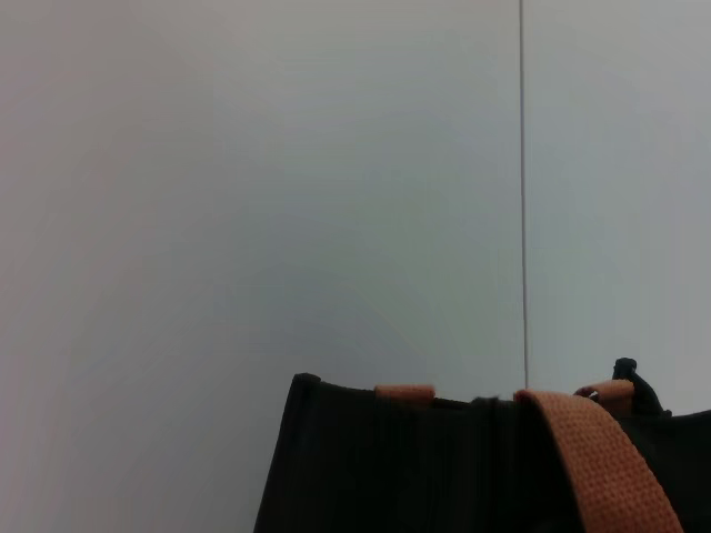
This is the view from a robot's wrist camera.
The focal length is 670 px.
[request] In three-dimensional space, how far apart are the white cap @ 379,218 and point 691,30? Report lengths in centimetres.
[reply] Can't see any white cap.
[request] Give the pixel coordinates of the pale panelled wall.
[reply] 334,167
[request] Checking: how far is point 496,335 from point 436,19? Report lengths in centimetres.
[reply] Roughly 26.7 cm.
